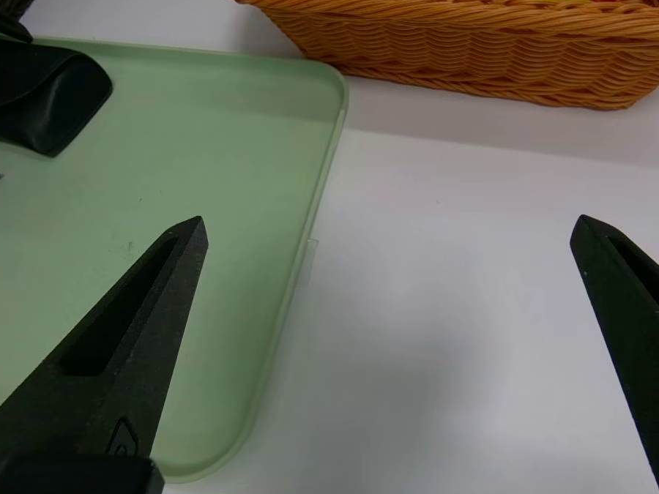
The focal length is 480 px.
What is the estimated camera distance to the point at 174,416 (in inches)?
9.40

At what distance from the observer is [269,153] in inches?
12.29

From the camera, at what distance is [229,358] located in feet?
0.82

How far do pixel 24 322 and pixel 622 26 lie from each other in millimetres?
346

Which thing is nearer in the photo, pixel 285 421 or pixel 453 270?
pixel 285 421

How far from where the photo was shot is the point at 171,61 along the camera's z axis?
362mm

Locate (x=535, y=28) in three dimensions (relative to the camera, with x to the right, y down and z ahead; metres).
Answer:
(0.100, -0.106, 0.227)

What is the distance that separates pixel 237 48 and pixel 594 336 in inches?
12.34

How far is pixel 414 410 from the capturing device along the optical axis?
0.745 feet

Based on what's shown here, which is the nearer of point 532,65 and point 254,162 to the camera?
point 532,65

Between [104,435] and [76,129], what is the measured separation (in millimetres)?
324

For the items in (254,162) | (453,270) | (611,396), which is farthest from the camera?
(254,162)

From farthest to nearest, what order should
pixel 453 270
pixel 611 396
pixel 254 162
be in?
pixel 254 162 > pixel 453 270 > pixel 611 396

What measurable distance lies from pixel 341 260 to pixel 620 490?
0.559ft

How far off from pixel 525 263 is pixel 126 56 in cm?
32.6

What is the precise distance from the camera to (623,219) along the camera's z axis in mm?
261

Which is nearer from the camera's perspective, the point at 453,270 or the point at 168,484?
the point at 168,484

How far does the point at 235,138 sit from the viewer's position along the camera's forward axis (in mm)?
321

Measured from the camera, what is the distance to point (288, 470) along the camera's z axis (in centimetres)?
22.1

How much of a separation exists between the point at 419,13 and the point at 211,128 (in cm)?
15.9

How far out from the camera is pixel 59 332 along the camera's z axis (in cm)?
26.9

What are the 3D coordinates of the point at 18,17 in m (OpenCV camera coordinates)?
(-0.266, -0.196, 0.415)

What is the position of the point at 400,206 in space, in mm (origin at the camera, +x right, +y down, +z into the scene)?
(43, -24, 283)
